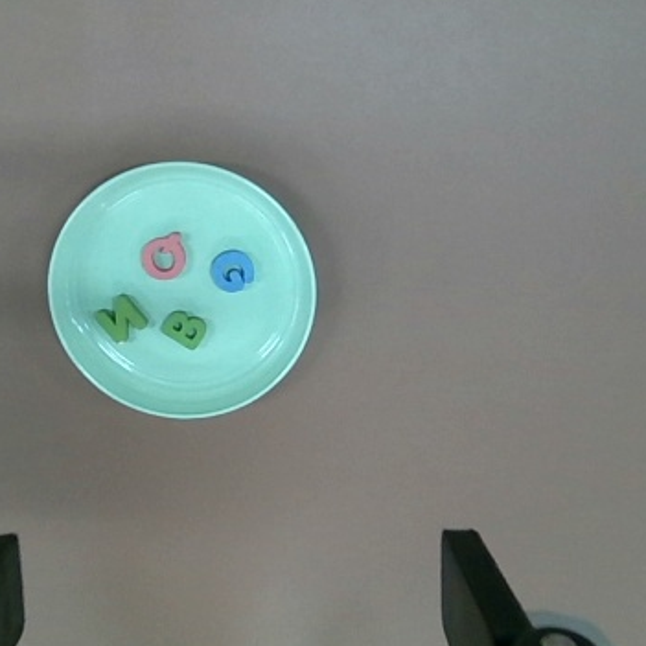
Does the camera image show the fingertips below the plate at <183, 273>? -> Yes
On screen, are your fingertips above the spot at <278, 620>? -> Yes
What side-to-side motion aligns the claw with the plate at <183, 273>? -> Left 59mm
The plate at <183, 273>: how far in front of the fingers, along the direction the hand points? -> 389mm
